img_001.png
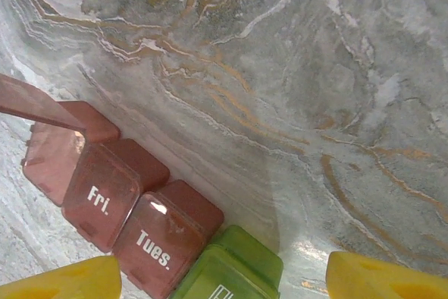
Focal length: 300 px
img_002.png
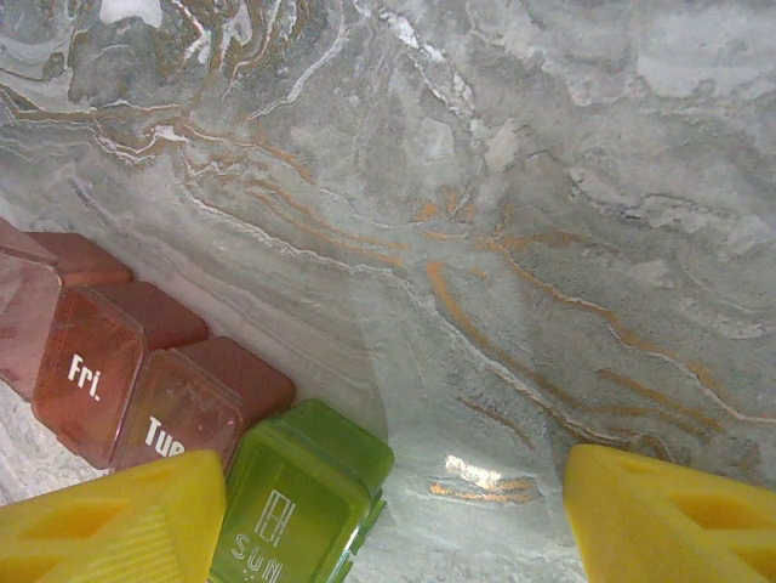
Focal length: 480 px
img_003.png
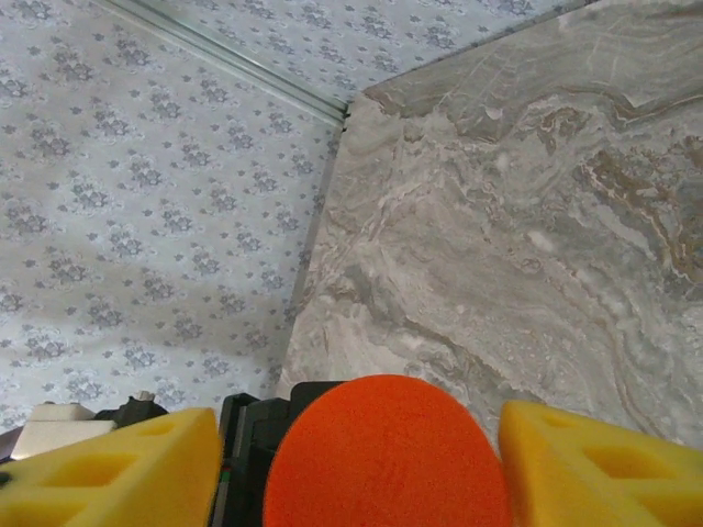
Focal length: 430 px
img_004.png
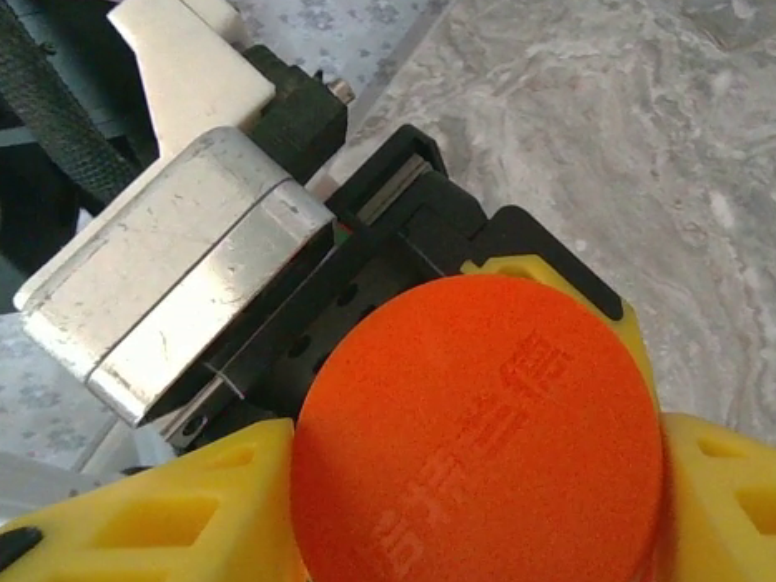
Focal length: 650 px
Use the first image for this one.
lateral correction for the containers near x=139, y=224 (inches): 1.2 to the left
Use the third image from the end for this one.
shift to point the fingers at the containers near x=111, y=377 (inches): 2.5 to the left and 0.3 up
